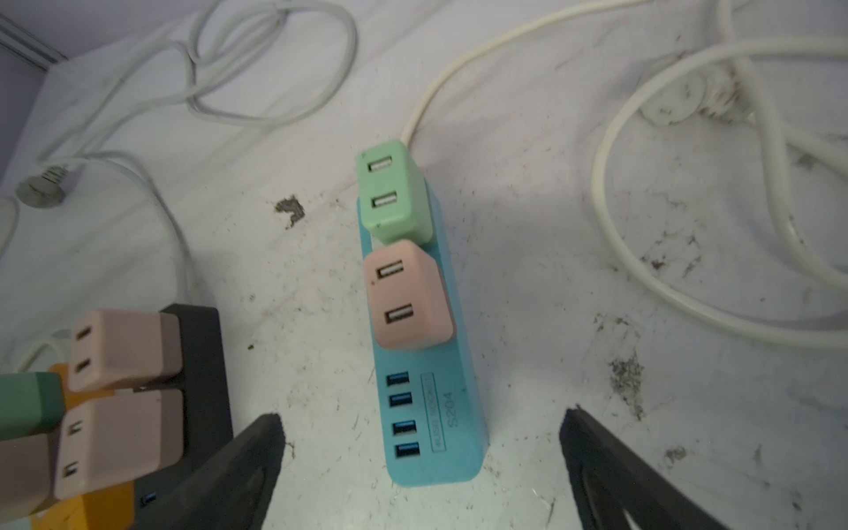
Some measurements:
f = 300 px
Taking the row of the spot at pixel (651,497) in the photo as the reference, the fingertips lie above it.
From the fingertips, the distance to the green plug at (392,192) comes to 9cm.
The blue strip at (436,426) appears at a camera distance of 15cm.
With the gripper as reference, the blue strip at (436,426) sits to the right.
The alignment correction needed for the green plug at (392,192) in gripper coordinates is 1cm left and 5cm up.
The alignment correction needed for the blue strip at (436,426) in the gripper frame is 1cm right and 5cm down.
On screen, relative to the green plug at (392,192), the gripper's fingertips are lower.
